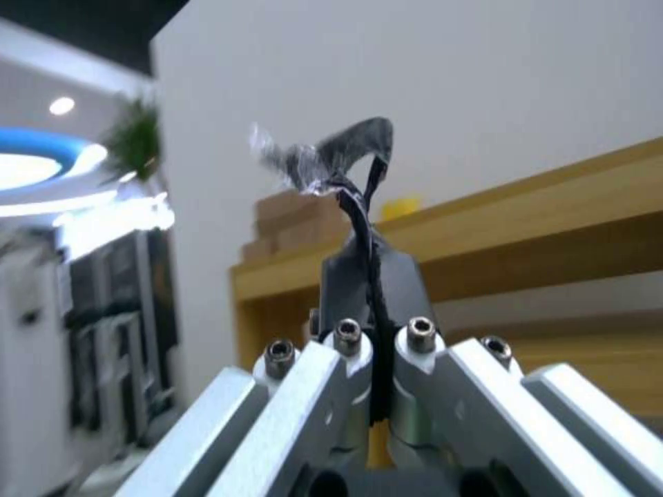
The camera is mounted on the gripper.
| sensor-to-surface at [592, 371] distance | 65.8 centimetres. |
